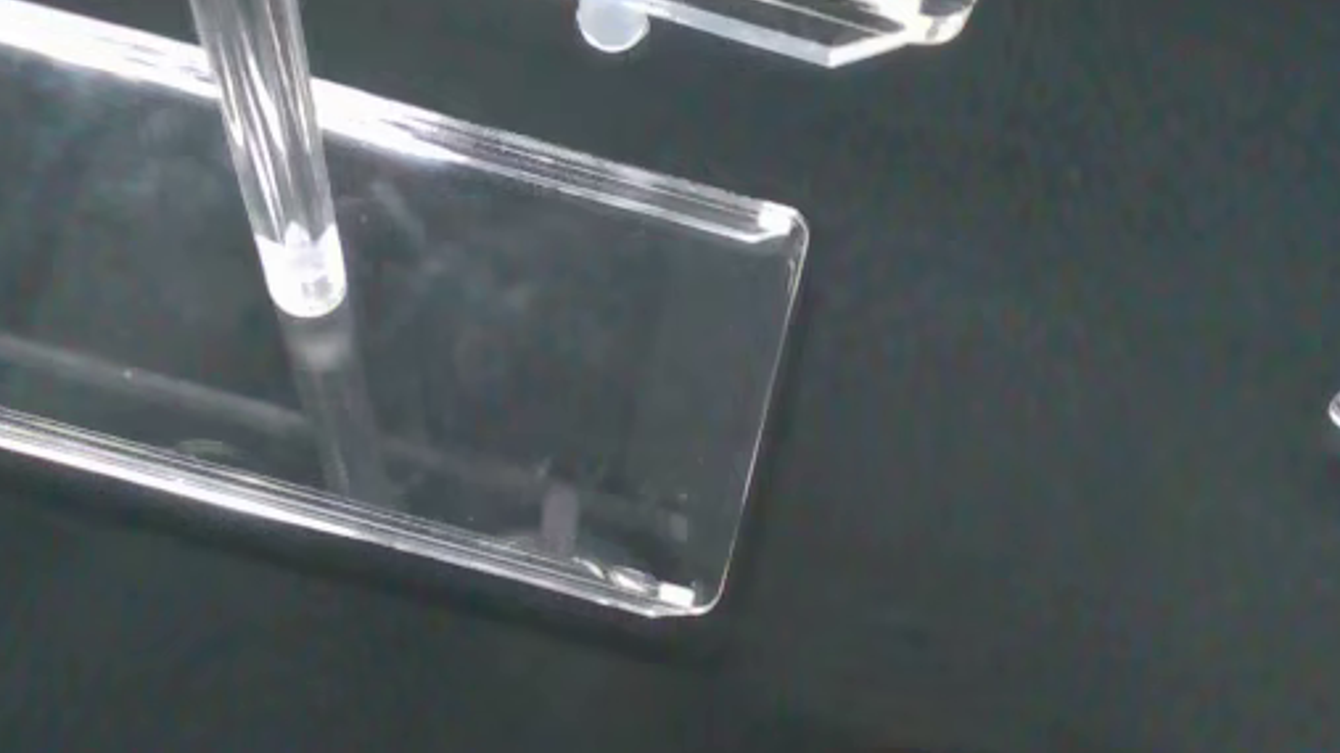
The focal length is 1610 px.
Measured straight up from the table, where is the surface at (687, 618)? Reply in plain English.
Its height is 0.000 meters.
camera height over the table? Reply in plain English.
It's 0.309 meters up.
